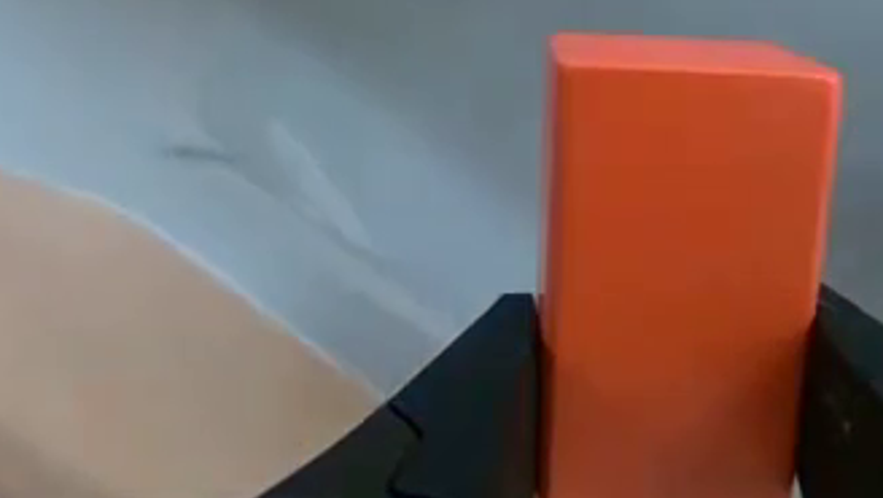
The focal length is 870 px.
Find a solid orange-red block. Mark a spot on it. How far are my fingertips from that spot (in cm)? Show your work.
Where the fingertips would meet: pixel (658, 326), depth ≈ 10.9 cm
Solid orange-red block: pixel (693, 135), depth ≈ 8.7 cm
Forward = object depth − fingertip depth = 8.7 − 10.9 = -2.2 cm
Right of the fingertips ≈ 0.1 cm
Down from the fingertips ≈ -2.3 cm
Straight-line distance = √(forward² + right² + down²) = √((-2.2)² + 0.1² + (-2.3)²) = 3.2 cm
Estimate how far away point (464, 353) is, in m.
0.09
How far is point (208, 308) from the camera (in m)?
0.17
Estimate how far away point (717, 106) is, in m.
0.09
